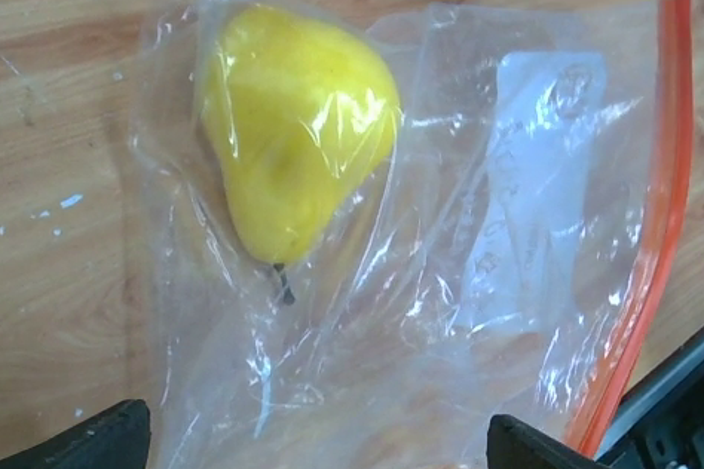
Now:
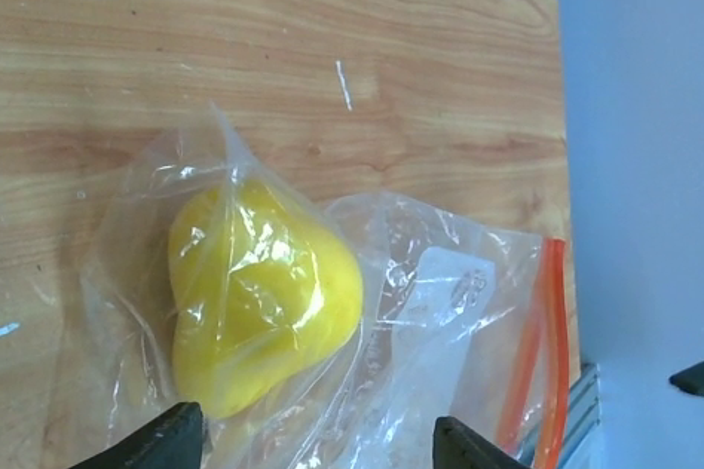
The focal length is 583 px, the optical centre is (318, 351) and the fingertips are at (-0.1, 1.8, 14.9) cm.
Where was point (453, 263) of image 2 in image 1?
[543, 65]
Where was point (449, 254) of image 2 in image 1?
[535, 57]
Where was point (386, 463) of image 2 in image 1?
[513, 311]
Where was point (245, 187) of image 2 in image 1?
[240, 6]
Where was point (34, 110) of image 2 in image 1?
[61, 9]
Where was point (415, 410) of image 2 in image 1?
[535, 241]
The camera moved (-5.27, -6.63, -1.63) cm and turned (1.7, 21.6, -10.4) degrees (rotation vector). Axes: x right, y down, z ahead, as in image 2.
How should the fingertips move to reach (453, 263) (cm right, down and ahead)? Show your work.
In image 1: (543, 65)
Lens distortion: small
Corrected for the turn = (543, 65) rotated by (-1.7, -21.6, 10.4) degrees = (354, 130)
Parallax in y = 130 - 263 = -133 px
Pixels from centre = 130 - 351 = -221 px
Depth = (focal length * move down - pixels from centre * move ahead) / parallax = (583 * (-6.63) - (-221) * (-1.63)) / (-133) = (-3865.29 - 360.23) / (-133) = -4225.52 / (-133) = 31.8 cm
Right of the camera = (x - centre x) * depth / focal length = (453 - 318) * 31.8 / 583 = 7.4 cm
Down from the camera = (y - centre y) * depth / focal length = (263 - 351) * 31.8 / 583 = -4.8 cm
From the fingertips = (right, down, depth) - fingertips = (7.4, -4.8, 31.8) - (-0.1, 1.8, 14.9) = (7.5, -6.6, 16.9) cm
Between the fingers? no
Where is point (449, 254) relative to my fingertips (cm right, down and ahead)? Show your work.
In image 1: (535, 57)
Lens distortion: small
Corrected for the turn = (535, 57) rotated by (-1.7, -21.6, 10.4) degrees = (349, 121)
Parallax in y = 121 - 254 = -133 px
Pixels from centre = 121 - 351 = -230 px
Depth = (focal length * move down - pixels from centre * move ahead) / parallax = (583 * (-6.63) - (-230) * (-1.63)) / (-133) = (-3865.29 - 374.9) / (-133) = -4240.19 / (-133) = 31.9 cm
Right of the camera = (x - centre x) * depth / focal length = (449 - 318) * 31.9 / 583 = 7.2 cm
Down from the camera = (y - centre y) * depth / focal length = (254 - 351) * 31.9 / 583 = -5.3 cm
From the fingertips = (right, down, depth) - fingertips = (7.2, -5.3, 31.9) - (-0.1, 1.8, 14.9) = (7.3, -7.1, 17.0) cm
Between the fingers? no
